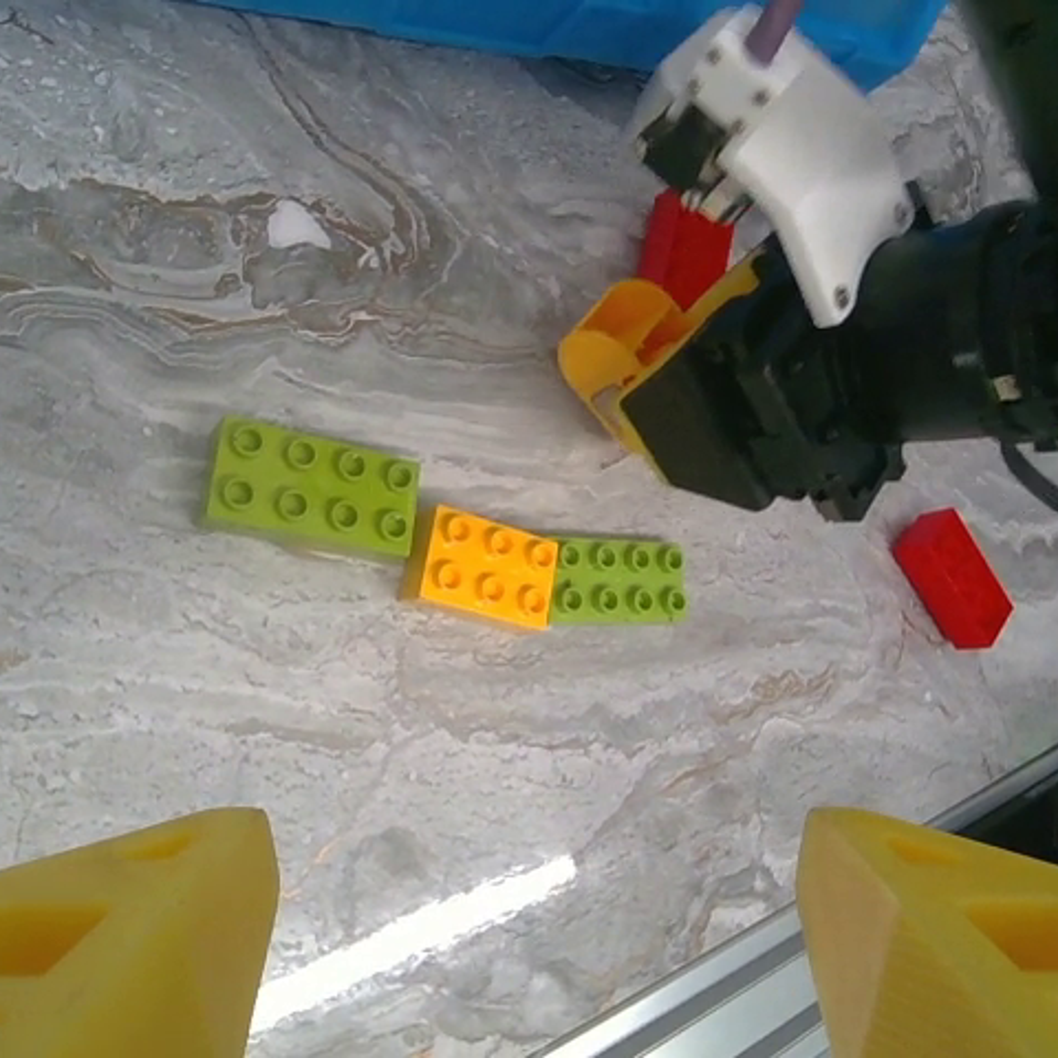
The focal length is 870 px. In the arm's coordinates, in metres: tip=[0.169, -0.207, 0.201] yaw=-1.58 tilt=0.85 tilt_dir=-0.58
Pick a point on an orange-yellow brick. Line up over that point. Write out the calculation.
Orange-yellow brick: pixel (481, 567)
Going straight down, the gripper lands at: (201, 785)
Error right in the image ≈ 0.080 m
Error up in the image ≈ 0.069 m
Image right, in the arm's axes = (cos(yaw), sin(yaw)) = (cos(-1.58), sin(-1.58)) = (-0.009, -1.000)
Image up, in the arm's axes = (-sin(yaw), cos(yaw)) = (1.000, -0.009)
Move = error right × image right + error up × image up = 0.080 × (-0.009, -1.000) + 0.069 × (1.000, -0.009) = (0.068, -0.081) m
Goal = tip + move = (0.169, -0.207) + (0.068, -0.081) = (0.237, -0.288) m
Distance to move = √(0.068² + (-0.081)²) = 0.106 m
Lined up before moving (within 0.02 m)? 0.106 ≥ 0.02, so no
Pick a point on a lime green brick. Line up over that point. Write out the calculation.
Lime green brick: pixel (289, 486)
Going straight down, the gripper lands at: (201, 785)
Error right in the image ≈ 0.015 m
Error up in the image ≈ 0.087 m
Image right, in the arm's axes = (cos(yaw), sin(yaw)) = (cos(-1.58), sin(-1.58)) = (-0.009, -1.000)
Image up, in the arm's axes = (-sin(yaw), cos(yaw)) = (1.000, -0.009)
Move = error right × image right + error up × image up = 0.015 × (-0.009, -1.000) + 0.087 × (1.000, -0.009) = (0.087, -0.016) m
Goal = tip + move = (0.169, -0.207) + (0.087, -0.016) = (0.256, -0.223) m
Distance to move = √(0.087² + (-0.016)²) = 0.088 m
Lined up before moving (within 0.02 m)? 0.088 ≥ 0.02, so no
